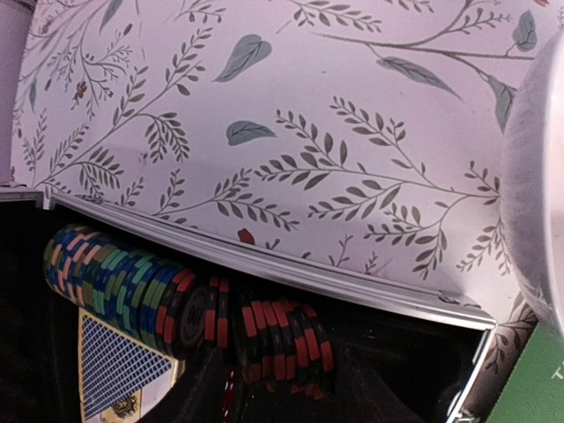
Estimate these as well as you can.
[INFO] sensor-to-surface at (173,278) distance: 10.4 centimetres
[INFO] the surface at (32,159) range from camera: 17.2 centimetres
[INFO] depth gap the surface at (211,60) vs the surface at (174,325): 4.1 centimetres
